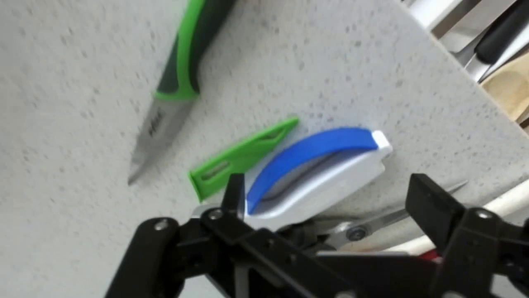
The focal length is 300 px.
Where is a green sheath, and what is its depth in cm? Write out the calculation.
Location: (244, 157)
Endpoints: (193, 188), (298, 120)
Size in pixels = √((298 − 193)² + (188 − 120)²) = 125 px
Physical size ≈ 9.6 cm
Distance from the camera = focal length × physical size / size in pixels = 300 × 9.6 / 125 = 23.0 cm
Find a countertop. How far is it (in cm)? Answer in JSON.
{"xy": [62, 231], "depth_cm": 26.2}
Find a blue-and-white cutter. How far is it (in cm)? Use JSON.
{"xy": [334, 188], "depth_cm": 22.7}
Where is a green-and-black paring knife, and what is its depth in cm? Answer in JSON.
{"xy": [177, 91], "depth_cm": 18.2}
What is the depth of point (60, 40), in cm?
17.0
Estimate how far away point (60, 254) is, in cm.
27.9
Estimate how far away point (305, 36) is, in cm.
17.6
